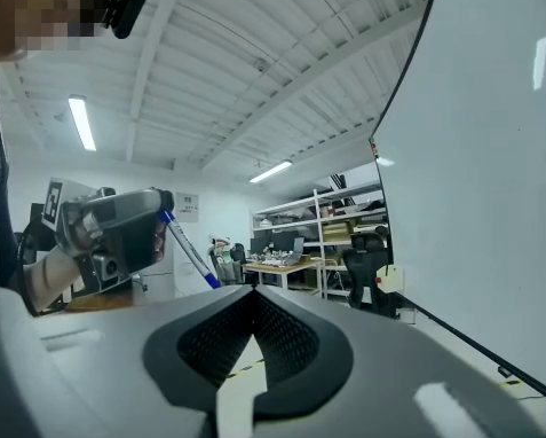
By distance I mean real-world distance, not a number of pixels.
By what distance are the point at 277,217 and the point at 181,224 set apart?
8.268 feet

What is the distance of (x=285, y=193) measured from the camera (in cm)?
477.6

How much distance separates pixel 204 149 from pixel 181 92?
1.420m

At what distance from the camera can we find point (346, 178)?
18.227 feet

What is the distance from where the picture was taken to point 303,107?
207.2cm

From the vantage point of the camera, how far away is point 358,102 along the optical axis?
1.991 m

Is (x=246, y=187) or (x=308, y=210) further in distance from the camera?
(x=308, y=210)

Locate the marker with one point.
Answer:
(189, 255)

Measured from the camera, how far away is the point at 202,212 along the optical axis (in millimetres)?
3296

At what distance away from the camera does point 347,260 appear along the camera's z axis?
1690 mm

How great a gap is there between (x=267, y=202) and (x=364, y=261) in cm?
354.7

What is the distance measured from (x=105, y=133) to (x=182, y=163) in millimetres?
1541

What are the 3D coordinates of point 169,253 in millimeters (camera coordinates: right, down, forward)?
(-1763, 635, 2676)

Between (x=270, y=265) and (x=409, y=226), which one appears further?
(x=270, y=265)

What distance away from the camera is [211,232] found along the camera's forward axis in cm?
339.2

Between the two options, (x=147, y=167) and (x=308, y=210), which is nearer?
(x=147, y=167)

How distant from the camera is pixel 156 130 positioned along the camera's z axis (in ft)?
6.828

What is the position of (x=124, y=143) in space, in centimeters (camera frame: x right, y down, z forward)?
(-252.8, -125.4, 216.6)
